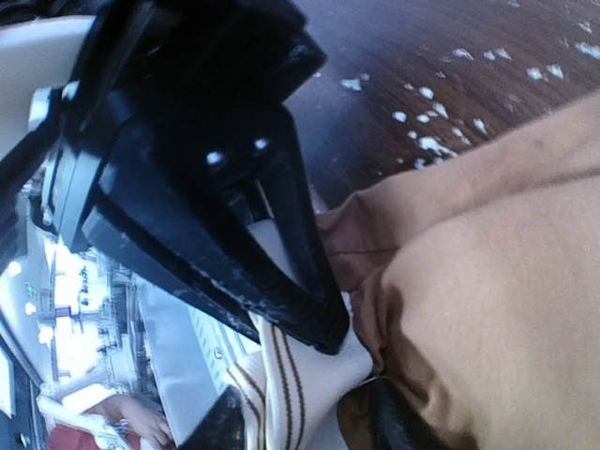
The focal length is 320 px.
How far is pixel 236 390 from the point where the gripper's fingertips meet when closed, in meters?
0.025

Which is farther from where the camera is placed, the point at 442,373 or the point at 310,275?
the point at 310,275

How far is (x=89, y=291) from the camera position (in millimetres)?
2923

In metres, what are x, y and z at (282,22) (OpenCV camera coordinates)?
(-0.006, -0.052, 0.072)

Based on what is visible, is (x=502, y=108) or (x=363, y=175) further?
(x=363, y=175)

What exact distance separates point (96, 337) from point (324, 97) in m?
3.655

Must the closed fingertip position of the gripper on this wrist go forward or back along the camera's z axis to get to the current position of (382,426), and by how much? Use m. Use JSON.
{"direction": "back", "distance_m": 0.019}

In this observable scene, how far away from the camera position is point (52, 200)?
0.282 feet

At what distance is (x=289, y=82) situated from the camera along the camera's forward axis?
9.1 cm

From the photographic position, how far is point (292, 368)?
7.7 centimetres

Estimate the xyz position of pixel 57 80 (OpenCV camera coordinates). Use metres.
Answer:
(-0.058, -0.033, 0.054)

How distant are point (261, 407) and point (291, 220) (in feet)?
0.176

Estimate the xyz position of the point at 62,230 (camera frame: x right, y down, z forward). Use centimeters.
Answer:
(-8.1, 0.3, 8.6)

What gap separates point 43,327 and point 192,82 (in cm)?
386.9

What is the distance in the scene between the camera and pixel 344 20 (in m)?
0.122

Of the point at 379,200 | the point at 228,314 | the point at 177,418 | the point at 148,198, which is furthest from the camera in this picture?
the point at 177,418

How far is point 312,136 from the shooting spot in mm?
143

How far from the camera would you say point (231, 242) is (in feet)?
0.226

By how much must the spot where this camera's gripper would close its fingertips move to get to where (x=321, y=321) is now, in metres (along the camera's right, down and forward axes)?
(0.003, -0.027, -0.007)

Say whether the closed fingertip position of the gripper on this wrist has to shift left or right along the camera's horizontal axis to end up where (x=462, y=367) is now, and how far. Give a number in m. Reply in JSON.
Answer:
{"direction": "right", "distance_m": 0.038}

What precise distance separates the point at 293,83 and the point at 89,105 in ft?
0.197

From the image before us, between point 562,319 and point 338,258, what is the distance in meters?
0.082

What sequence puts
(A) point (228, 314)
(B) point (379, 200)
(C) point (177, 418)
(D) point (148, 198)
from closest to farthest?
(D) point (148, 198) → (A) point (228, 314) → (B) point (379, 200) → (C) point (177, 418)

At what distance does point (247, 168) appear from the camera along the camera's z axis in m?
0.087

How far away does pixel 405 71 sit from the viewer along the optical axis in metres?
0.100

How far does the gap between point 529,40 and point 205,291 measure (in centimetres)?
11.4
